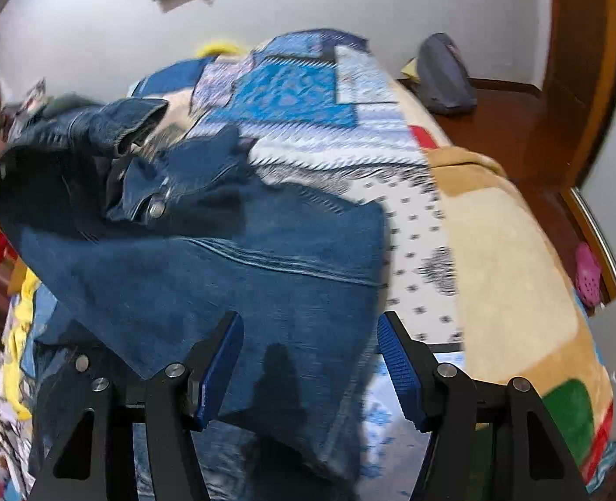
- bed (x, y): (x=491, y=241)
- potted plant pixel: Potted plant not found.
